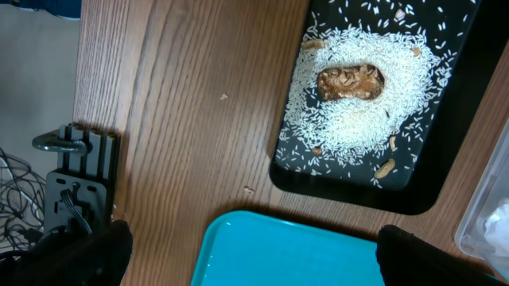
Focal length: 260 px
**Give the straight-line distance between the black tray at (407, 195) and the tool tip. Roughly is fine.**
28 centimetres.

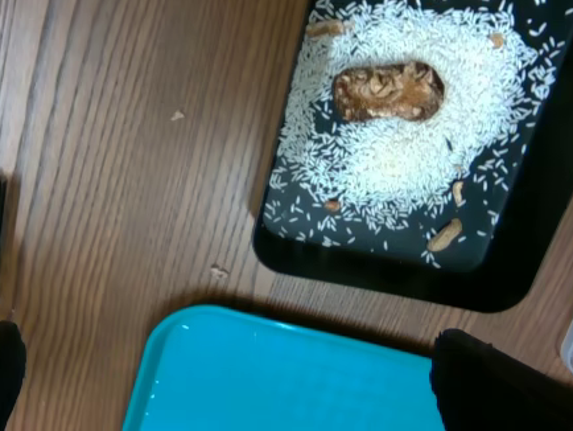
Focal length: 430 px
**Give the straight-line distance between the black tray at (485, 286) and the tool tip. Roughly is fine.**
28 centimetres.

